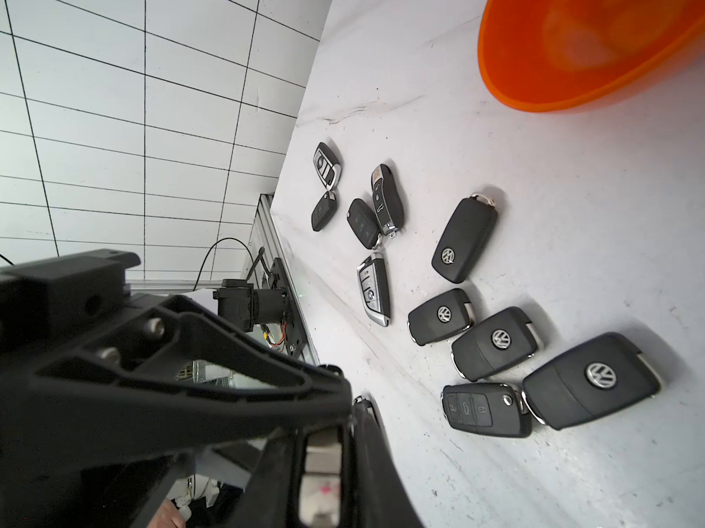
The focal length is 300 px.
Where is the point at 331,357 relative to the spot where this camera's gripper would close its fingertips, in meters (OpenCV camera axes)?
(-0.025, 0.079, 0.344)

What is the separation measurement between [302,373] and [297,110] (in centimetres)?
65.4

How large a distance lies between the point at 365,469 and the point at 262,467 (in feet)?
0.082

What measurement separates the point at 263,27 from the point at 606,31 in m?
0.532

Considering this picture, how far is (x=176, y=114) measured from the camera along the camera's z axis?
1.777 feet

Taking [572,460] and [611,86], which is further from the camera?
[572,460]

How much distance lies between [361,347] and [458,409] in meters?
0.152

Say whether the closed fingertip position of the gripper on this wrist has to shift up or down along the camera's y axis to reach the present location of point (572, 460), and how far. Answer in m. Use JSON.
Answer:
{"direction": "down", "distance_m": 0.064}

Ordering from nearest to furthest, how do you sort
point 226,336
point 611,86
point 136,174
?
point 226,336 < point 611,86 < point 136,174

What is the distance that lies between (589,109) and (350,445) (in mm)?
233

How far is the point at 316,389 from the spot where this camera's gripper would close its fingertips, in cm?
1.6

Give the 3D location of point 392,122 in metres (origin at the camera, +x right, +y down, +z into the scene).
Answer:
(0.043, -0.152, 0.347)

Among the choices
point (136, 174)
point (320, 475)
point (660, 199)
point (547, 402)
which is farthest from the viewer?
point (136, 174)

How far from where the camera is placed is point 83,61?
437 mm

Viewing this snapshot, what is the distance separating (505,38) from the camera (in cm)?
19.8

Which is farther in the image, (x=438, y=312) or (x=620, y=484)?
(x=438, y=312)

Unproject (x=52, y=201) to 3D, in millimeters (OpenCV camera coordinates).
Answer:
(-605, -117, 533)

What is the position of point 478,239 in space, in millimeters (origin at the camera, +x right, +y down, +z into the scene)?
(96, -18, 243)

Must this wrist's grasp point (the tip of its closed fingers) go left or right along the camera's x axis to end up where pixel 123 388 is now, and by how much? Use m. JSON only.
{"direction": "left", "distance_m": 0.045}

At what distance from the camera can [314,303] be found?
0.486 metres

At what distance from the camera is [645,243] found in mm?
179

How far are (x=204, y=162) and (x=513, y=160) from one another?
604mm

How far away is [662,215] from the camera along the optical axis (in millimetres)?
174

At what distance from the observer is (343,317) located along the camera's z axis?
0.415m

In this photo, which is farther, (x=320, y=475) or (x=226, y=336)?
(x=226, y=336)

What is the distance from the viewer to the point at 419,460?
11.77 inches

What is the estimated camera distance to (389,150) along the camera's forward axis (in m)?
0.349
